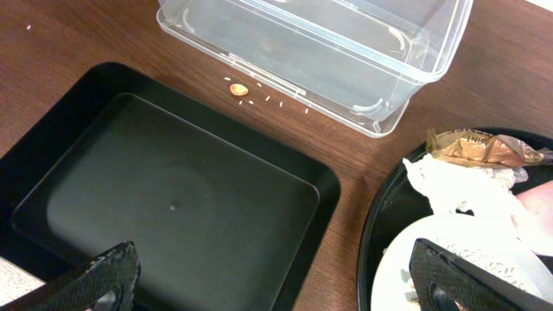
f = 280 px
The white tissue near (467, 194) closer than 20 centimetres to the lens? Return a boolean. false
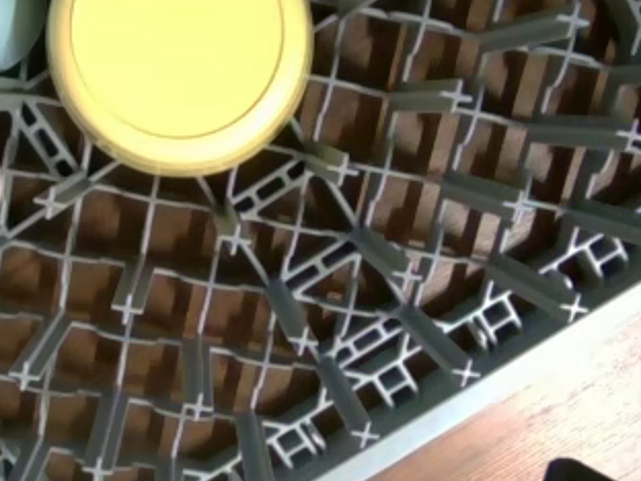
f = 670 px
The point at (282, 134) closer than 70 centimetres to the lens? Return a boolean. true
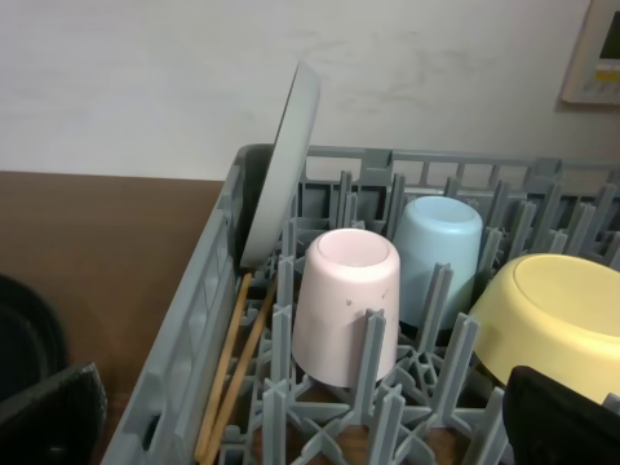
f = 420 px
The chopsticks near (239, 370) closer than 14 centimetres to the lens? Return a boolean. false
